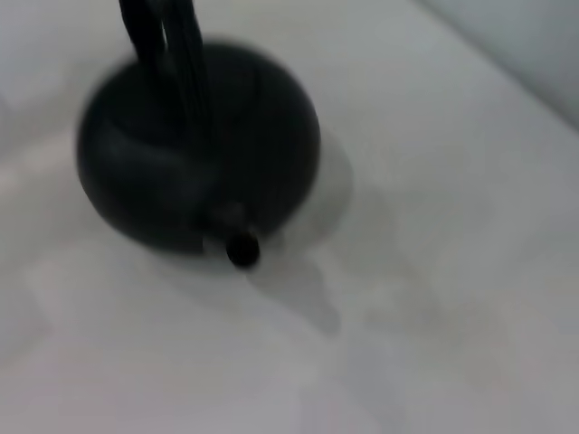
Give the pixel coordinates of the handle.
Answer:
[172, 55]

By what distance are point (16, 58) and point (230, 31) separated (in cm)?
15.7

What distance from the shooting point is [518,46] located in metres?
0.37

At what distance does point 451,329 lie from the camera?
0.865 ft

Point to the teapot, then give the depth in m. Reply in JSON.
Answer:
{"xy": [181, 155], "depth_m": 0.245}

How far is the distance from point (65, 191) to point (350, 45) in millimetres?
214

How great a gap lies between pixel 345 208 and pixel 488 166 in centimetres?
8.8

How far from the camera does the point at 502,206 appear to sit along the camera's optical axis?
30.3 centimetres

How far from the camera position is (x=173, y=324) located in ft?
0.90

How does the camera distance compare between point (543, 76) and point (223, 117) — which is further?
point (543, 76)

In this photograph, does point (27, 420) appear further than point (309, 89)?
No

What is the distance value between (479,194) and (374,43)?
0.14 meters

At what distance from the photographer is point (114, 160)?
0.25 metres

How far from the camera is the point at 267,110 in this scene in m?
0.26

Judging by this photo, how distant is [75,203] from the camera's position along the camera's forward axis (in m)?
0.32

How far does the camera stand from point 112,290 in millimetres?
286

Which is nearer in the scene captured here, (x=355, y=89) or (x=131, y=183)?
(x=131, y=183)

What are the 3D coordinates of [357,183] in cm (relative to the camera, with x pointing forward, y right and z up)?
(31.8, 3.6, 2.0)

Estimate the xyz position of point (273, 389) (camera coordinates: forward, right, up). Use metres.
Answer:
(0.251, -0.010, -0.078)
